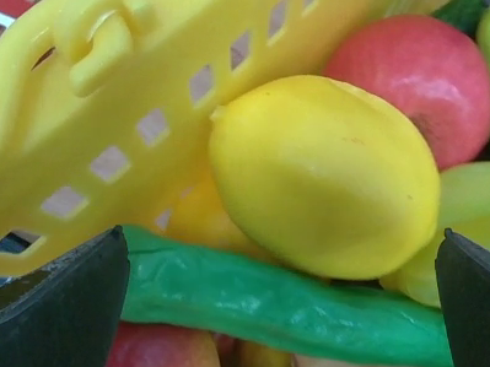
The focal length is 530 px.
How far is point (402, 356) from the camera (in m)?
0.195
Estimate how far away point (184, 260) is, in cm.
16.6
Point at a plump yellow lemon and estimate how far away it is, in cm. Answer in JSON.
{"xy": [326, 176], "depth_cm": 16.5}
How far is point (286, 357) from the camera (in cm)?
24.6
